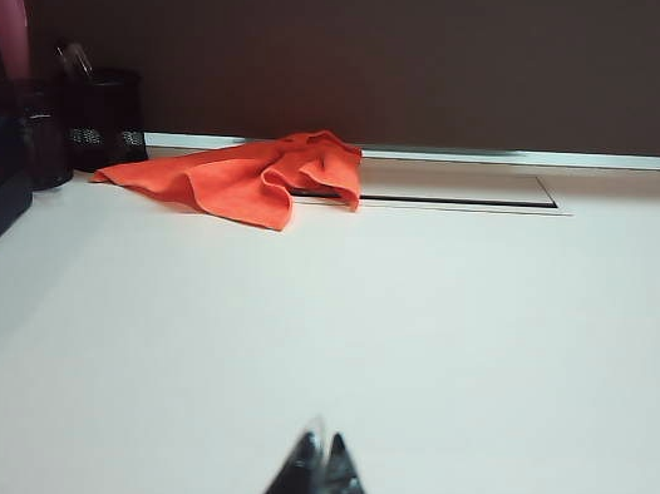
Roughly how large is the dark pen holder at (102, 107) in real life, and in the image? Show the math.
Real size: about 10.8 cm
Edge pixels: (99, 69), (108, 164)
Apparent size = sqrt((108 - 99)^2 + (164 - 69)^2) = 95 px
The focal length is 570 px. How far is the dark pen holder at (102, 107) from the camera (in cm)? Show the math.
Depth = focal length * real size / apparent size = 570 * 10.8 / 95 = 64.8 cm
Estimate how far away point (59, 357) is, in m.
0.357
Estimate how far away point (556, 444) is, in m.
0.316
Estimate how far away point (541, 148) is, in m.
0.712
